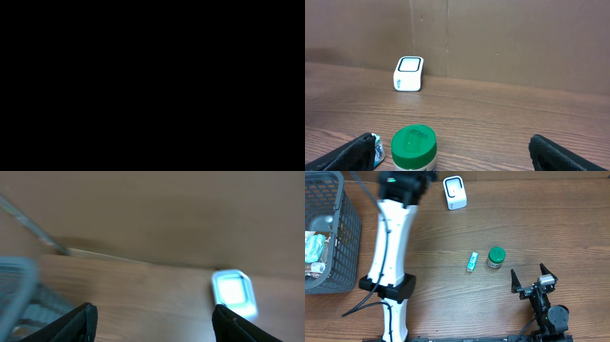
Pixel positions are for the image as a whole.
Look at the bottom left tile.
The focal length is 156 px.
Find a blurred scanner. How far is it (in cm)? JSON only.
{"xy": [234, 291], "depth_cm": 40.7}
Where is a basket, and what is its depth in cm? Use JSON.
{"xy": [19, 289], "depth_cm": 26.2}
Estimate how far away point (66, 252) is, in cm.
67.9
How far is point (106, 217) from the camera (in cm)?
43.8
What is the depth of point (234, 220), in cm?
34.3
